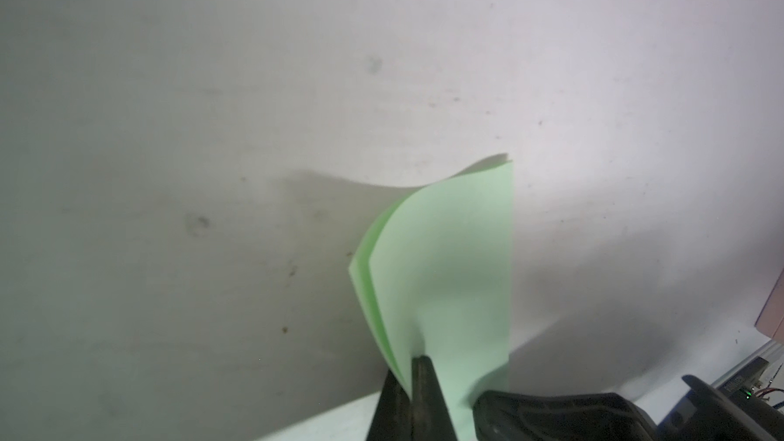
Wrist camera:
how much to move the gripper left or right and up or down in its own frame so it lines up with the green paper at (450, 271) Right 1.1 centimetres, up 3.0 centimetres.
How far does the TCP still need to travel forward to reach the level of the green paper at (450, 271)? Approximately 0.9 centimetres.
